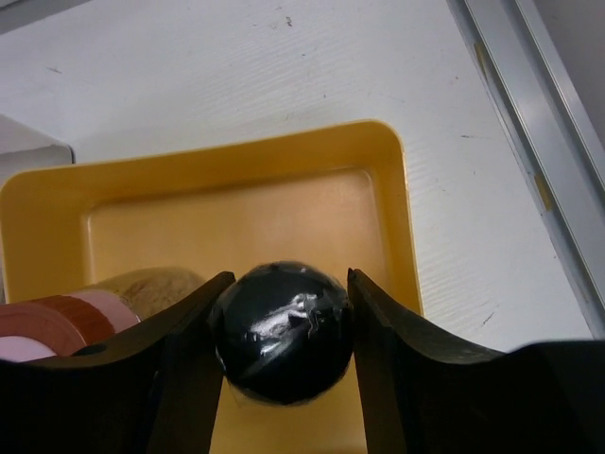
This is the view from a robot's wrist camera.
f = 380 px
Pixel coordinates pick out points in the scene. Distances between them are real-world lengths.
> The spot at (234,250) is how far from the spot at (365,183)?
around 8.5 centimetres
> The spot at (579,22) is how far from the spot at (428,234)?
around 16.5 centimetres
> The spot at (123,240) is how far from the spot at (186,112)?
around 8.7 centimetres
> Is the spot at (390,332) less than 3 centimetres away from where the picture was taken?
no
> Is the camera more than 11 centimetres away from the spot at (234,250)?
yes
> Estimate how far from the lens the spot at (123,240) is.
around 22.2 centimetres
